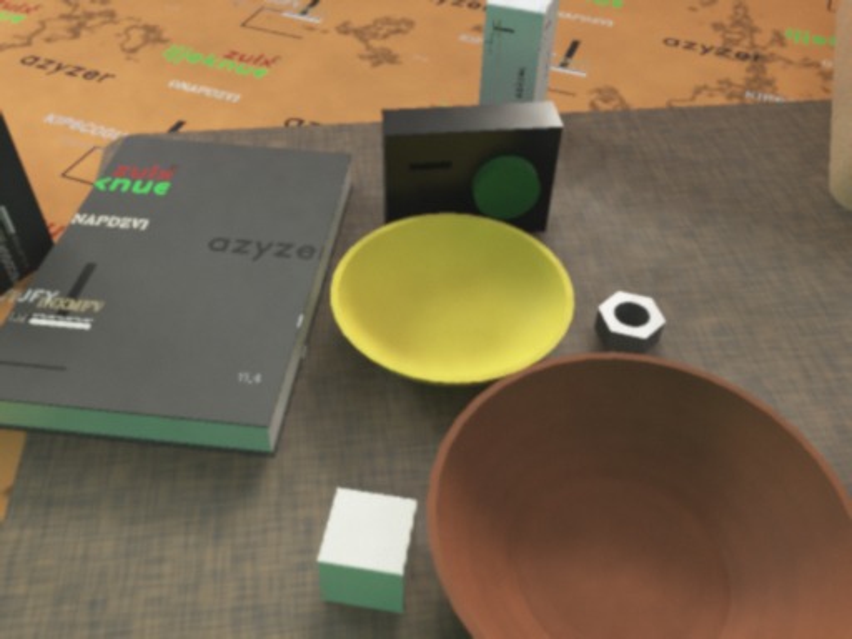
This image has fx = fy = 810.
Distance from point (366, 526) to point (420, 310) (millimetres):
129
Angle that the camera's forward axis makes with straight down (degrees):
44
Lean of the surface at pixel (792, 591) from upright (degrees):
39
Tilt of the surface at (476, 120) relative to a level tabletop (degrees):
0
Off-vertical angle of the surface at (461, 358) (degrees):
90
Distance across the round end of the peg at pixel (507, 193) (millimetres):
32
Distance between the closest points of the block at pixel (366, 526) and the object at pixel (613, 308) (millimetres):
127
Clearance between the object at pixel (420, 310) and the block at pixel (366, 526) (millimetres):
56
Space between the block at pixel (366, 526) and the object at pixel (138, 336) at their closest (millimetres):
43
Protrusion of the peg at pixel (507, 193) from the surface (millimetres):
8
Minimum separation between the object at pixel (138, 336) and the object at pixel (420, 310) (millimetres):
11
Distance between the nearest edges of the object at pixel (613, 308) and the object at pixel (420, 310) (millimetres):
17
